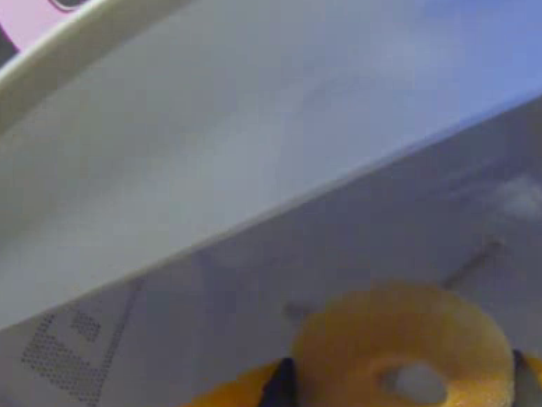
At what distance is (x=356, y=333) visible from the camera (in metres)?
0.127

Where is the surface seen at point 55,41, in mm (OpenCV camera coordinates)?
(-30, -23, 51)

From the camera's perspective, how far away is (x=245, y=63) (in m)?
0.054

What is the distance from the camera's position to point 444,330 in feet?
0.391

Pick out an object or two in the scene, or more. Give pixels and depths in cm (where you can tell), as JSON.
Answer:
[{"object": "microwave", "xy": [393, 84]}, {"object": "doughnut", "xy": [404, 371], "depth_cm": 11.8}]

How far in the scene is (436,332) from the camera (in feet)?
0.392

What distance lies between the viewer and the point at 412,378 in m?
0.117

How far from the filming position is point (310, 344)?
13.8 centimetres

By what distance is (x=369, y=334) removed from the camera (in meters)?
0.125

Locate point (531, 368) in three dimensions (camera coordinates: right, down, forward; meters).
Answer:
(0.074, 0.058, 0.110)

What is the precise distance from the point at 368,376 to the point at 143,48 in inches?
4.45

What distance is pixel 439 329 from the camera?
119 mm
